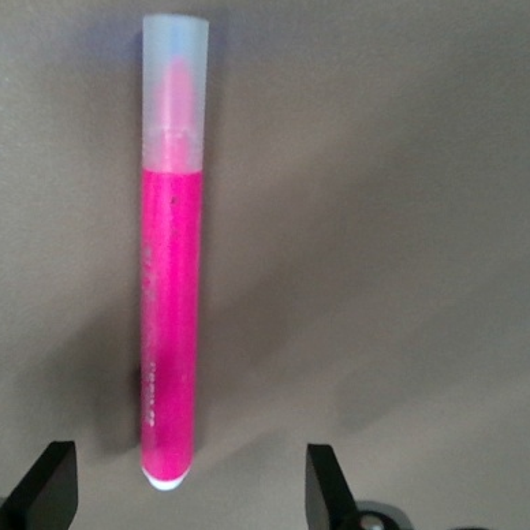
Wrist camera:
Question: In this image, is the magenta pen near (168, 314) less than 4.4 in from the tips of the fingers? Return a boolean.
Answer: true

